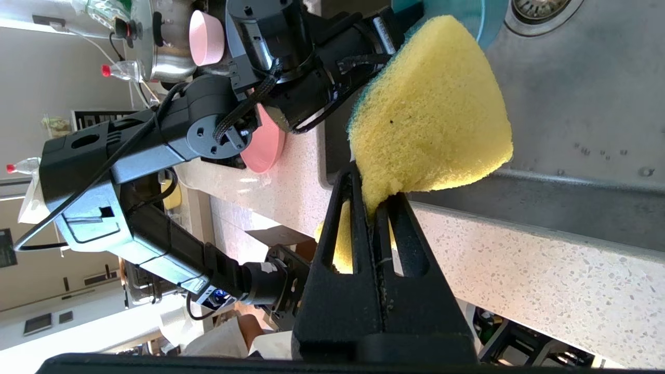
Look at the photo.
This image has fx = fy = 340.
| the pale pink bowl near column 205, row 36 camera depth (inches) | 30 |
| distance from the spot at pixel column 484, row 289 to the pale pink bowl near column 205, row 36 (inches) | 30 |
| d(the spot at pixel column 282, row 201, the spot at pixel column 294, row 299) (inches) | 8 |
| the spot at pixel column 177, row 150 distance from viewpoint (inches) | 13 |
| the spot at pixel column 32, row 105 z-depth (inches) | 54 |
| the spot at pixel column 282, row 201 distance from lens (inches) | 28 |
